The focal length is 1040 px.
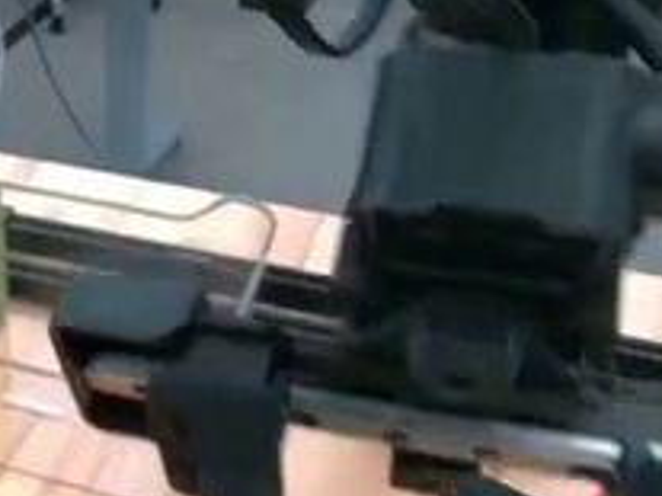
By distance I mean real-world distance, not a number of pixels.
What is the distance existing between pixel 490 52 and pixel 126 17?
2.236 metres

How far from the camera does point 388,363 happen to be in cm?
22.8

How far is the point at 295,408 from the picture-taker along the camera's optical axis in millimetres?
240

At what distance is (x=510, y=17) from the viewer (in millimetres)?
239

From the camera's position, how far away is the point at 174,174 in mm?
2576

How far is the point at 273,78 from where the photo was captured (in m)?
3.127

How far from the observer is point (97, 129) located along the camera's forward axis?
2.700 m

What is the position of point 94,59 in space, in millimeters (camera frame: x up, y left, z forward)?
(565, 708, 3080)

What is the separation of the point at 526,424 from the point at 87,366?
3.83 inches

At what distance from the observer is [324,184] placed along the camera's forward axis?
103.98 inches

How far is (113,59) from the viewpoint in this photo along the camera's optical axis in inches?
93.74

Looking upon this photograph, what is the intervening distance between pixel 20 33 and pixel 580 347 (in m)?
3.202

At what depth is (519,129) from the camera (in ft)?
0.650

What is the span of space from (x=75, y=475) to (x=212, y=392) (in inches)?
13.99

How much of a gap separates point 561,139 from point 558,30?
58mm

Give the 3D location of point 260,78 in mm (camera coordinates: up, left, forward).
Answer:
(493, 218, 3117)

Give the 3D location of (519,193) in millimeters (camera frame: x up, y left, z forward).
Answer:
(9, -32, 194)
